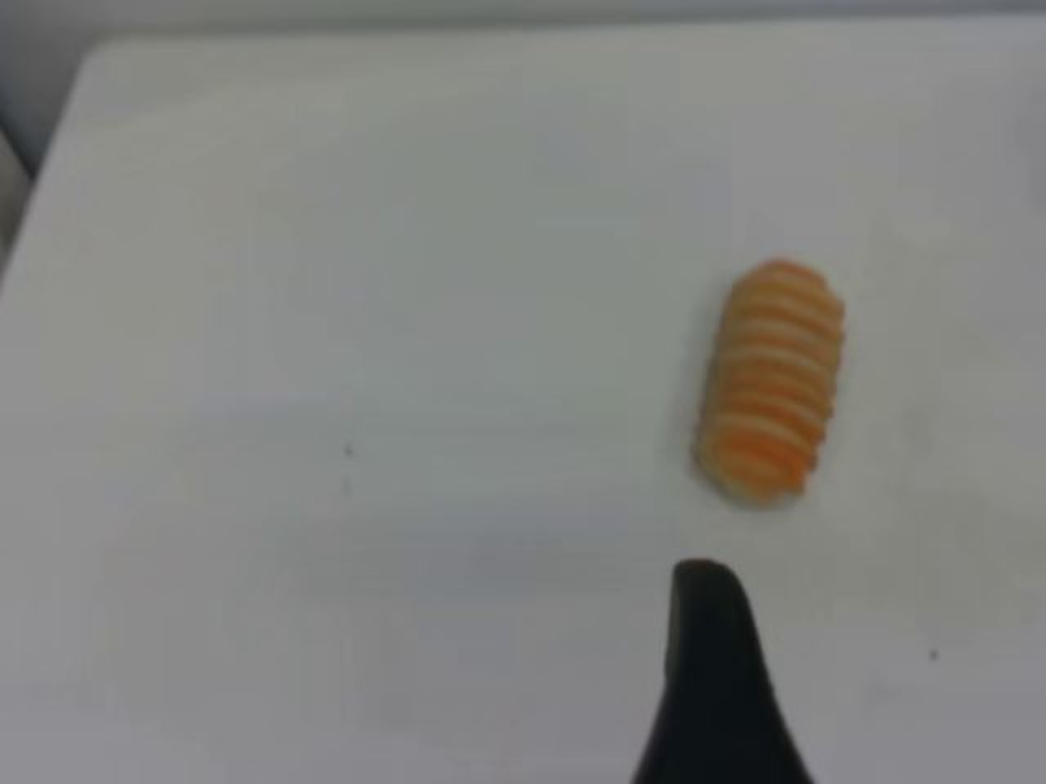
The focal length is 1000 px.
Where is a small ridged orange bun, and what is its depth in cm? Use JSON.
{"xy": [778, 347], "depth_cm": 50.6}
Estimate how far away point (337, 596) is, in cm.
47.6
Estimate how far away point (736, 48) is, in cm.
69.8
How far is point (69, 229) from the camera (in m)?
0.61
